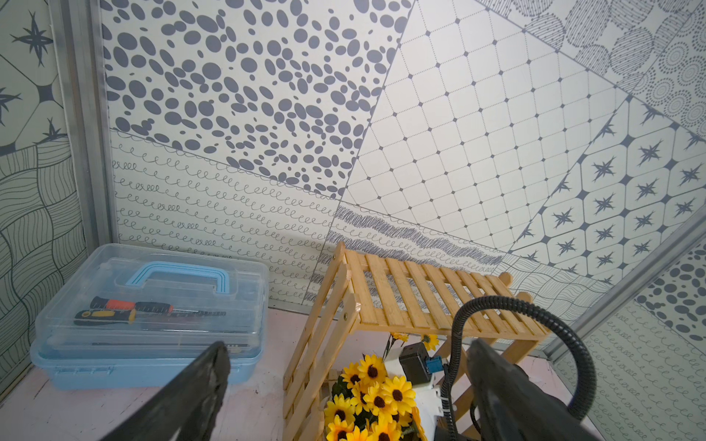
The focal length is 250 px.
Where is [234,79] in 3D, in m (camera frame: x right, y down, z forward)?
(-0.169, -0.188, 0.366)

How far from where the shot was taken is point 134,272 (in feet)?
1.177

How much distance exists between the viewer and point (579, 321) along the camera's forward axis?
724mm

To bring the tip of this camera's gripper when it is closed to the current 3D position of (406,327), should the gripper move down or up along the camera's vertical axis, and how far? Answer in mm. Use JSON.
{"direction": "down", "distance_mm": 58}

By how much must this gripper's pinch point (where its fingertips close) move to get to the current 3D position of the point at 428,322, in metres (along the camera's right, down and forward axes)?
(0.086, 0.058, 0.170)

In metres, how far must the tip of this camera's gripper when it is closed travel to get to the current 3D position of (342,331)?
0.170

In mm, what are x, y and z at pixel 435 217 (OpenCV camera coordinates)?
(180, 5, 511)

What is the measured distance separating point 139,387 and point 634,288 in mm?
1085

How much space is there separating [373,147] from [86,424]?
0.530 metres

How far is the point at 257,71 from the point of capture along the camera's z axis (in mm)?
364

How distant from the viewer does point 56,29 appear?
0.296m

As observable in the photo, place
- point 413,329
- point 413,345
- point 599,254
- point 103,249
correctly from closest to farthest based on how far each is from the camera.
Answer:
point 413,329 → point 413,345 → point 103,249 → point 599,254

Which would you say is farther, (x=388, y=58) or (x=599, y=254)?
(x=599, y=254)

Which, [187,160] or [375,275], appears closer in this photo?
[375,275]

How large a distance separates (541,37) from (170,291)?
2.196ft

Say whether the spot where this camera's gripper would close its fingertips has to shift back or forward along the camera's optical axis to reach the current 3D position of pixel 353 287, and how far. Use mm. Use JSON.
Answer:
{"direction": "forward", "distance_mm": 168}

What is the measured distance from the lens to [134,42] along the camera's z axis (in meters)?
0.334

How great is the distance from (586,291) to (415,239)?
542 millimetres

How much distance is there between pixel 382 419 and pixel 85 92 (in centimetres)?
53.9

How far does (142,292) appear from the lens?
360mm

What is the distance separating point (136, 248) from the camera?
1.268 feet

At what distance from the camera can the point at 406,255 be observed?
0.552 metres

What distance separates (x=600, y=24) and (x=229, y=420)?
30.90 inches

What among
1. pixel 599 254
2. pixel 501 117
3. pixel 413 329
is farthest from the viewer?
pixel 599 254

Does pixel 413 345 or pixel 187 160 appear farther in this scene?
pixel 187 160

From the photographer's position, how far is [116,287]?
1.142 ft

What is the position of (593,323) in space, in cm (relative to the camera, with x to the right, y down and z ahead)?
(69.7, 29.0, 70.2)
